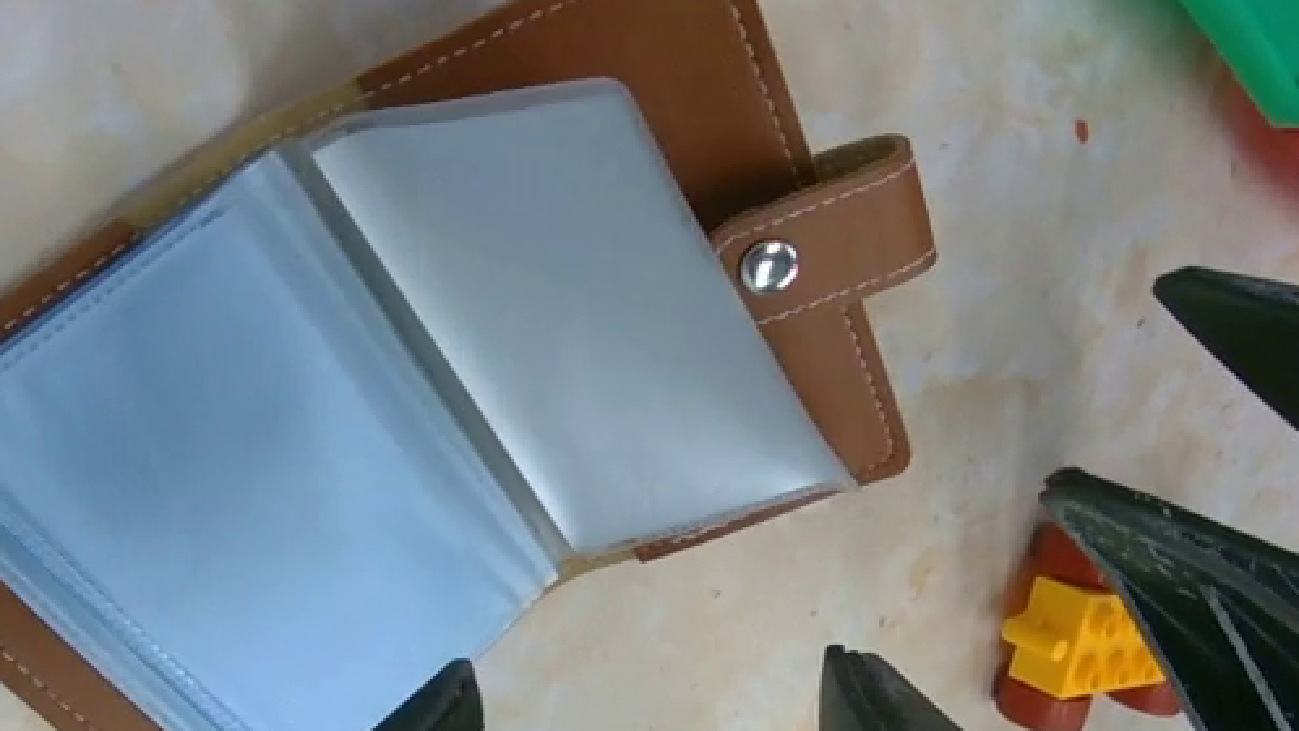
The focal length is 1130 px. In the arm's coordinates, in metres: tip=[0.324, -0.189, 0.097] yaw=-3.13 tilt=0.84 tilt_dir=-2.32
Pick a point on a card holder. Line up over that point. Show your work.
Card holder: pixel (645, 19)
Spot straight below the gripper: (422, 548)
Offset right in the picture: about 0.021 m
Offset up in the picture: about 0.086 m
Picture right, in the arm's axes = (cos(yaw), sin(yaw)) = (cos(-3.13), sin(-3.13)) = (-1.000, -0.012)
Picture up, in the arm's axes = (-sin(yaw), cos(yaw)) = (0.012, -1.000)
Move = offset right * picture right + offset up * picture up = 0.021 * (-1.000, -0.012) + 0.086 * (0.012, -1.000) = (-0.020, -0.086) m
Target = tip + move = (0.324, -0.189) + (-0.020, -0.086) = (0.304, -0.275) m
Length of the move = sqrt((-0.020)^2 + (-0.086)^2) = 0.088 m
Lined up before moving (within 0.02 m)? 0.088 >= 0.02, so no
